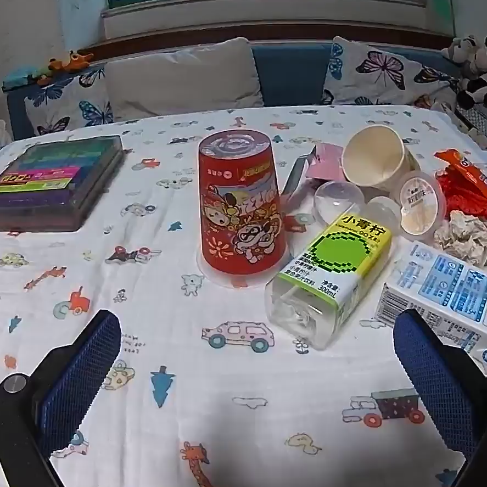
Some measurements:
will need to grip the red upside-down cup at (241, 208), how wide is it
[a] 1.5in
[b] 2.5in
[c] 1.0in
[b] 2.5in
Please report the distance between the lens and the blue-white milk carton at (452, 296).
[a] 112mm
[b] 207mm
[b] 207mm
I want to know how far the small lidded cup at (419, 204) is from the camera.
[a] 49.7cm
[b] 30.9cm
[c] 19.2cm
[b] 30.9cm
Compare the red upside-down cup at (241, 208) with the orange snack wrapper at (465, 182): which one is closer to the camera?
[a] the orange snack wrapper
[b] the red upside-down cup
[b] the red upside-down cup
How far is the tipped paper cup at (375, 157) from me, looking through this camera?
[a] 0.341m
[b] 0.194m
[a] 0.341m
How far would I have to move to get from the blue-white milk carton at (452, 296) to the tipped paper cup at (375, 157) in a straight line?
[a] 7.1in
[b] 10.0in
[a] 7.1in
